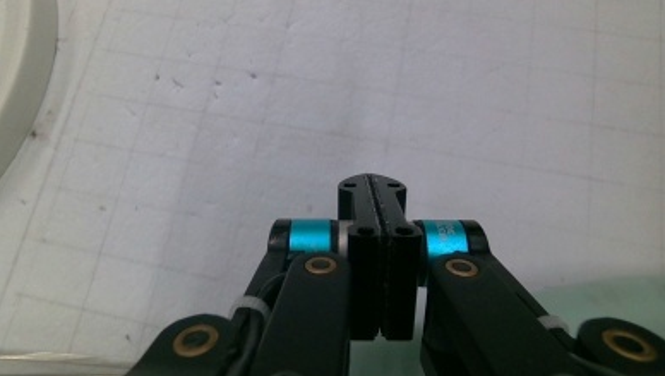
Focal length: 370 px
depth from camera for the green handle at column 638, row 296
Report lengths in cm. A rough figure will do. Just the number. 12
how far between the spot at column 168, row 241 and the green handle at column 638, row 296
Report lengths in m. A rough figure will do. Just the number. 0.16
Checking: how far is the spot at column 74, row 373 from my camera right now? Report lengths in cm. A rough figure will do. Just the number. 12
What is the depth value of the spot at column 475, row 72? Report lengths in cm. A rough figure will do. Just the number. 14
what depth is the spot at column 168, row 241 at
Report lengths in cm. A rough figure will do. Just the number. 13
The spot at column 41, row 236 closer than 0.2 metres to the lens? yes
